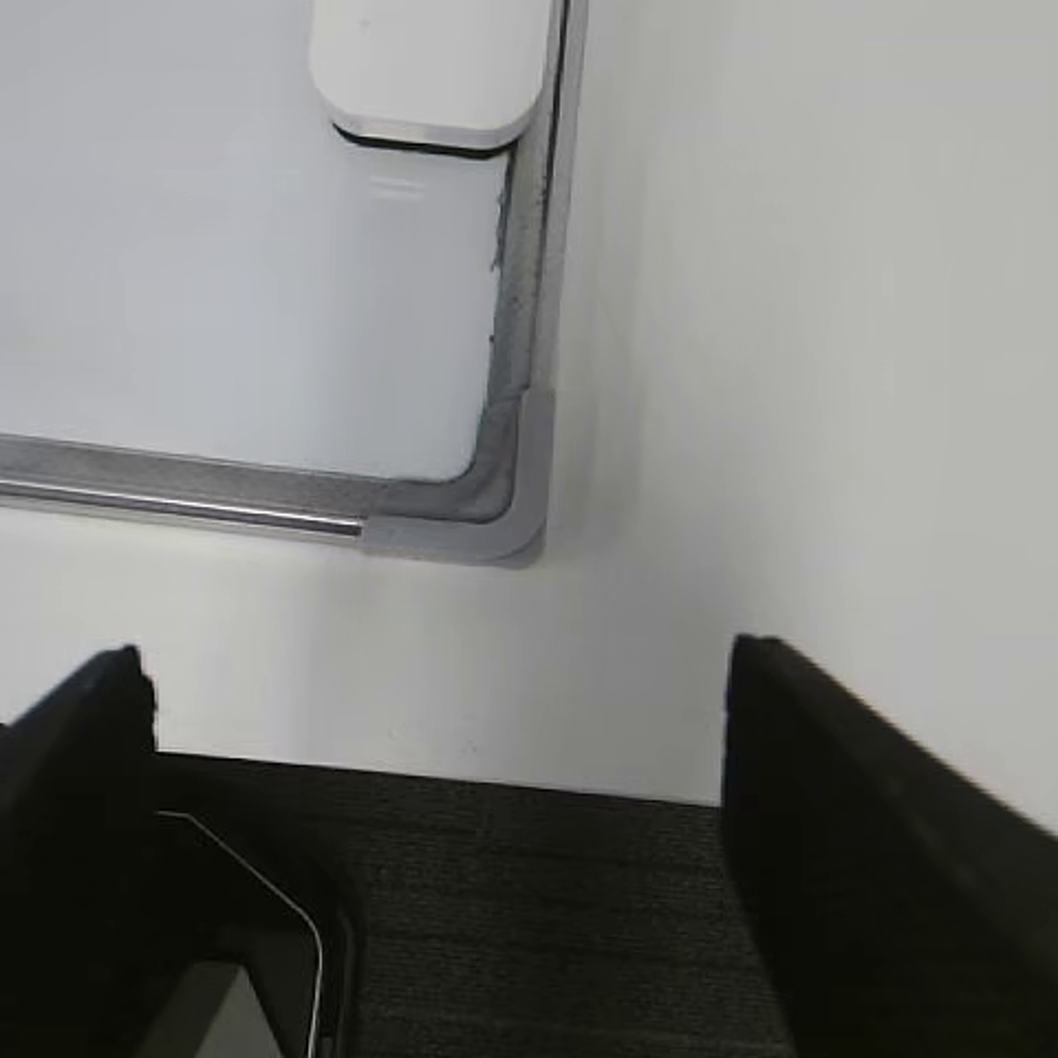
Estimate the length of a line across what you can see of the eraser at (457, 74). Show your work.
True size ≈ 6.0 cm
Edges: (311, 74), (543, 74)
Size in the image = 543 − 311 = 232 px
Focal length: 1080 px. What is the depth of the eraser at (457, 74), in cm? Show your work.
Depth = focal length × true size / size in the image = 1080 × 6.0 / 232 = 27.9 cm
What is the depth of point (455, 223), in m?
0.30
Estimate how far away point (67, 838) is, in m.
0.10
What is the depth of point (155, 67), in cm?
30.8
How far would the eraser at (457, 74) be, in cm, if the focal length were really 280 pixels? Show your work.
Depth = focal length × true size / size in the image = 280 × 6.0 / 232 = 7.2 cm
